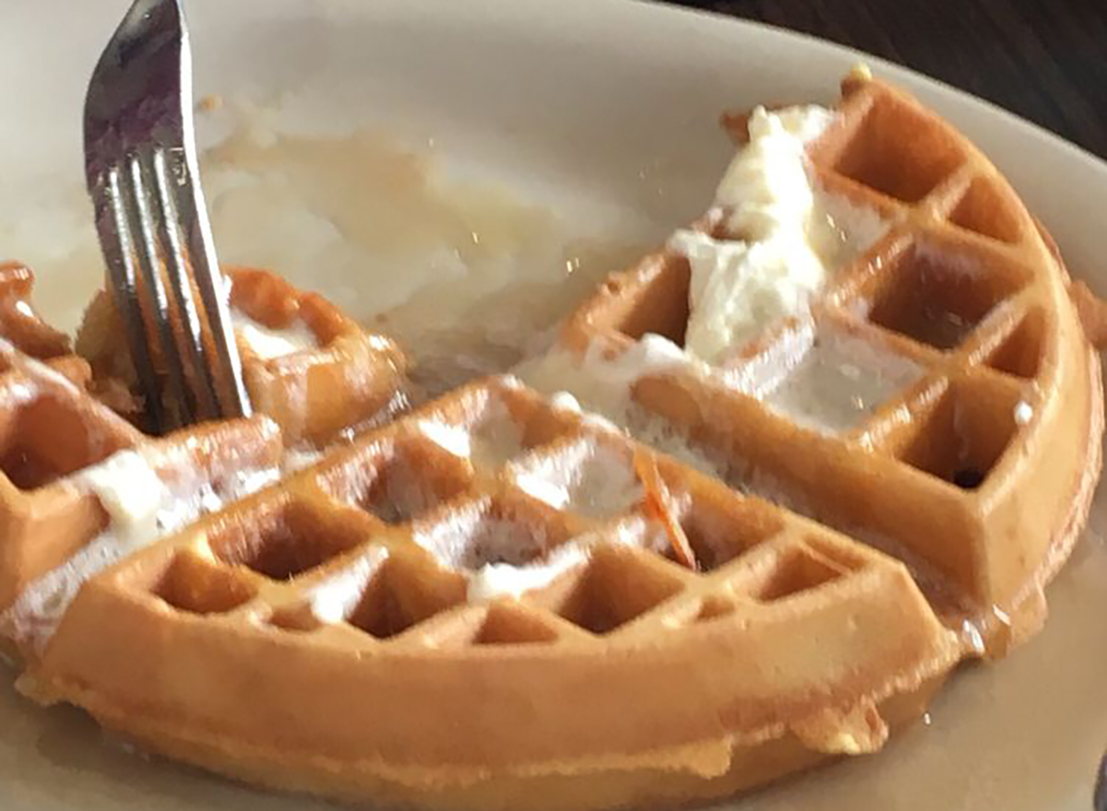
Between the spot at [175, 563] and the butter pat seen at [768, 237], the one lying at greater depth is the butter pat seen at [768, 237].
The straight-line distance between the fork tine seen at [155, 282] and the butter pat seen at [768, 237] is 3.9 inches.
The depth of the fork tine seen at [155, 282] is 15.4 inches.
